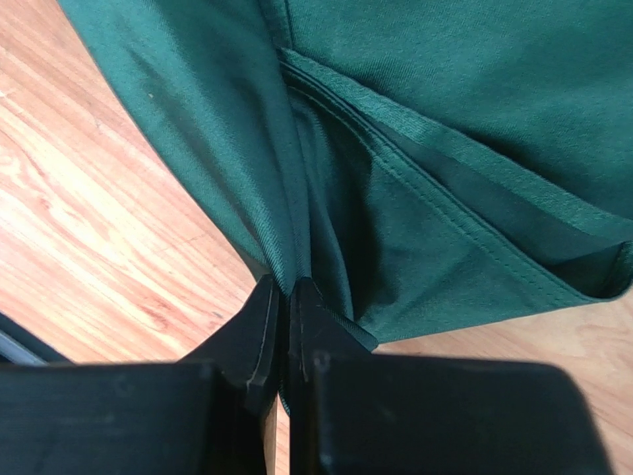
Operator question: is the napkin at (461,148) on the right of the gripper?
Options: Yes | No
Yes
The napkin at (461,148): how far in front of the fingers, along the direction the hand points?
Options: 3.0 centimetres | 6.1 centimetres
3.0 centimetres
